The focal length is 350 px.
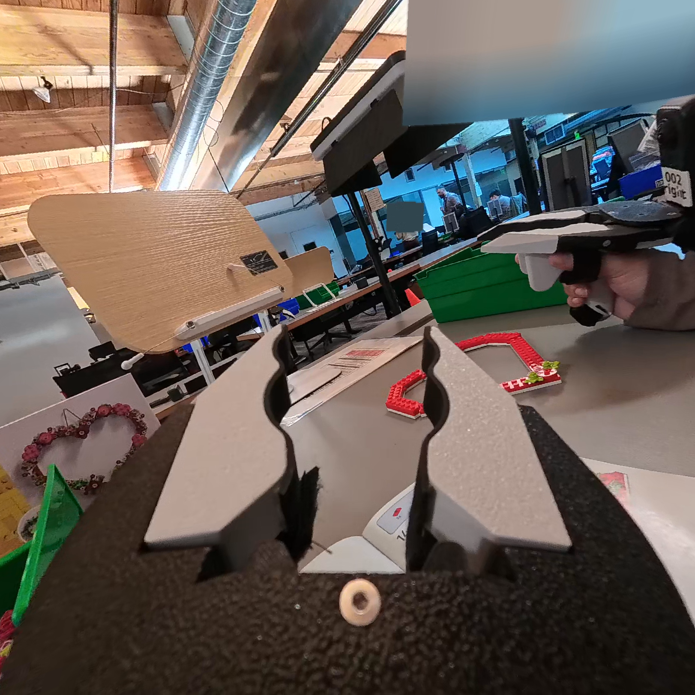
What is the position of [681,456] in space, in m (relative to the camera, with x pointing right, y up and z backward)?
(0.186, -0.061, -0.183)

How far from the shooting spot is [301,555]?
0.224 metres

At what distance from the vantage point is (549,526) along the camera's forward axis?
6.1 centimetres

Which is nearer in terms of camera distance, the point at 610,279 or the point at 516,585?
the point at 516,585

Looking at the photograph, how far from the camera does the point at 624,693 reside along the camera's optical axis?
1.53 inches

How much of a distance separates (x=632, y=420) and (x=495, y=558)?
0.768 ft

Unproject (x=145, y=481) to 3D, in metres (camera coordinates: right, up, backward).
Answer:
(-0.042, -0.028, -0.071)

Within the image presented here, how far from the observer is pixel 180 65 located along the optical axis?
10.593ft

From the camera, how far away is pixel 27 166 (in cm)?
441.4

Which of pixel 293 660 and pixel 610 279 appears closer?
pixel 293 660

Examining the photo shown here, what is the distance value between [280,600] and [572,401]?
0.958ft

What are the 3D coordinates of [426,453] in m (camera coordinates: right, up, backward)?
(0.018, -0.025, -0.078)

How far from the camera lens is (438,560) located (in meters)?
0.056

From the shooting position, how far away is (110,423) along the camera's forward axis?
0.412 meters

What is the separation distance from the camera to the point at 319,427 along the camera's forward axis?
412 millimetres

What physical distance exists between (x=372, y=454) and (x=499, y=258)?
372 millimetres

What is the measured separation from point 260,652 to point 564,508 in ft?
0.190

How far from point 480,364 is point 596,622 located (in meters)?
0.377

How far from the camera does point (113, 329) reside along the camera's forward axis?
1.389ft

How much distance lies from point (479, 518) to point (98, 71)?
4.170 meters
